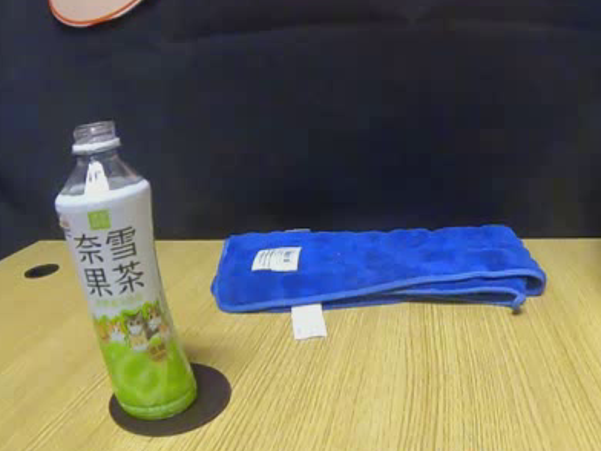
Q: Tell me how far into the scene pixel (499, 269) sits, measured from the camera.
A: The depth is 49.1cm.
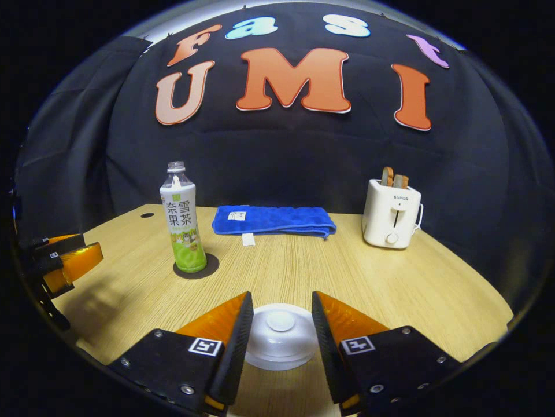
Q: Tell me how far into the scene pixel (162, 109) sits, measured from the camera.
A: The depth is 55.1cm.
